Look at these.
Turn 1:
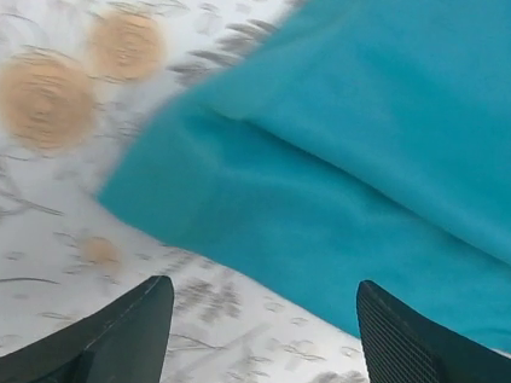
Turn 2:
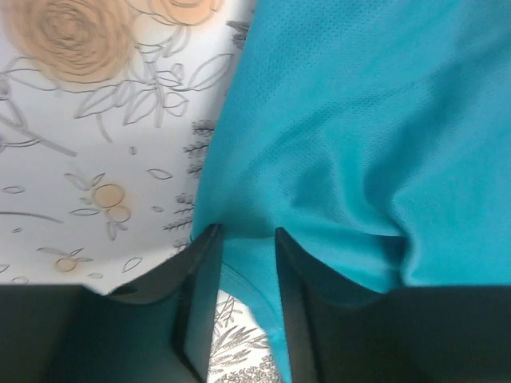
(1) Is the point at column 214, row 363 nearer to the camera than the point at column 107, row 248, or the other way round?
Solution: the point at column 107, row 248
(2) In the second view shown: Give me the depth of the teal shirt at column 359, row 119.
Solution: 13.7 centimetres
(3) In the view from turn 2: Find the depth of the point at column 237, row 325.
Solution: 19.3 centimetres
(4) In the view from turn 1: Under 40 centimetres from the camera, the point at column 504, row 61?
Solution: yes
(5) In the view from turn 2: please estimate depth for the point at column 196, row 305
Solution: 8.8 centimetres
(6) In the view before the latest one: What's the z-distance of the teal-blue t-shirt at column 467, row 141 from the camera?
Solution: 21.1 centimetres
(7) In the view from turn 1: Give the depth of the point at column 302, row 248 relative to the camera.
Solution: 21.6 centimetres
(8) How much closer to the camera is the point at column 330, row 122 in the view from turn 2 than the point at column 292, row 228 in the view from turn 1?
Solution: 7.5 centimetres
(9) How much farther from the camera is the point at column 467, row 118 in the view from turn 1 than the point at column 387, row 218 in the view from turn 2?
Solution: 5.3 centimetres
